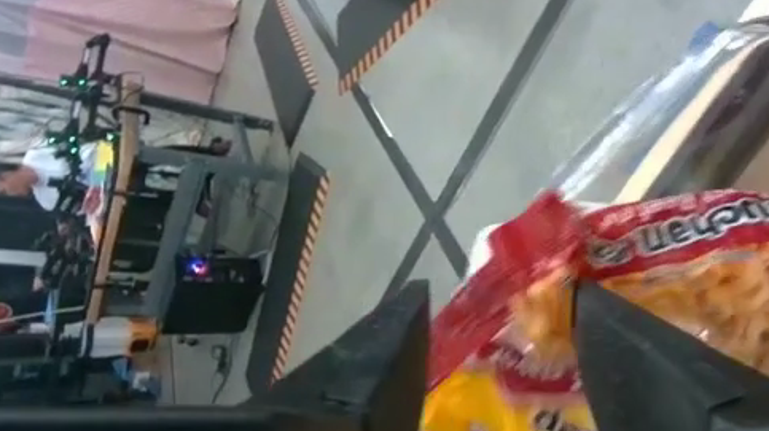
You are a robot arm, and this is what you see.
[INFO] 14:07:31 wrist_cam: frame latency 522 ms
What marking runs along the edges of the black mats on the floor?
Orange and black stripes
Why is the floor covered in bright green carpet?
The floor isn't green carpet; it is a smooth grey surface with dark lines across it.
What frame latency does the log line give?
522 ms
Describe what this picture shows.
A tilted view from a gripper shows its dark fingers at a shiny snack packet, with a grey floor crossed by dark lines and a cluttered bench of equipment behind.
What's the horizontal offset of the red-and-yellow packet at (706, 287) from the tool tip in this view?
The TCP must translate sideways to align with the red-and-yellow packet at (706, 287), by 5.1cm right.
